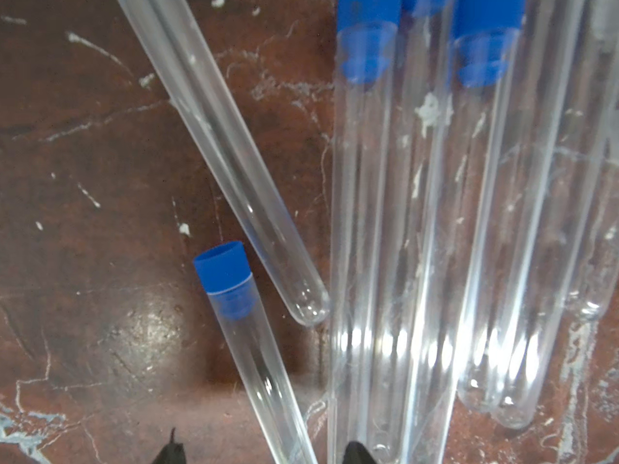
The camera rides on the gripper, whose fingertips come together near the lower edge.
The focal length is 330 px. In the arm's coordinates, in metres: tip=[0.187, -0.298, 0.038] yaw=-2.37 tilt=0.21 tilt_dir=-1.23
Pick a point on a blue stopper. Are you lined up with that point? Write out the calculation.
Blue stopper: pixel (488, 7)
Where the gripper would land: (256, 400)
Gap right in the image ≈ 0.059 m
Gap up in the image ≈ 0.112 m
Image right, in the arm's axes = (cos(yaw), sin(yaw)) = (cos(-2.37), sin(-2.37)) = (-0.717, -0.697)
Image up, in the arm's axes = (-sin(yaw), cos(yaw)) = (0.697, -0.717)
Move = gap right × image right + gap up × image up = 0.059 × (-0.717, -0.697) + 0.112 × (0.697, -0.717) = (0.036, -0.121) m
Target = tip + move = (0.187, -0.298) + (0.036, -0.121) = (0.223, -0.419) m
Distance to move = √(0.036² + (-0.121)²) = 0.126 m
Lined up (within 0.02 m)? 0.126 ≥ 0.02, so no
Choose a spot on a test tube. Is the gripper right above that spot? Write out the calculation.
Test tube: pixel (155, 7)
Where the gripper would land: (256, 400)
Gap right in the image ≈ -0.025 m
Gap up in the image ≈ 0.115 m
Image right, in the arm's axes = (cos(yaw), sin(yaw)) = (cos(-2.37), sin(-2.37)) = (-0.717, -0.697)
Image up, in the arm's axes = (-sin(yaw), cos(yaw)) = (0.697, -0.717)
Move = gap right × image right + gap up × image up = -0.025 × (-0.717, -0.697) + 0.115 × (0.697, -0.717) = (0.098, -0.065) m
Target = tip + move = (0.187, -0.298) + (0.098, -0.065) = (0.285, -0.363) m
Distance to move = √(0.098² + (-0.065)²) = 0.118 m
Lined up (within 0.02 m)? 0.118 ≥ 0.02, so no
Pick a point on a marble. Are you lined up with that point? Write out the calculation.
Marble: pixel (13, 344)
Where the gripper would land: (256, 400)
Gap right in the image ≈ -0.082 m
Gap up in the image ≈ 0.024 m
Image right, in the arm's axes = (cos(yaw), sin(yaw)) = (cos(-2.37), sin(-2.37)) = (-0.717, -0.697)
Image up, in the arm's axes = (-sin(yaw), cos(yaw)) = (0.697, -0.717)
Move = gap right × image right + gap up × image up = -0.082 × (-0.717, -0.697) + 0.024 × (0.697, -0.717) = (0.076, 0.040) m
Target = tip + move = (0.187, -0.298) + (0.076, 0.040) = (0.263, -0.258) m
Distance to move = √(0.076² + 0.040²) = 0.086 m
Lined up (within 0.02 m)? 0.086 ≥ 0.02, so no
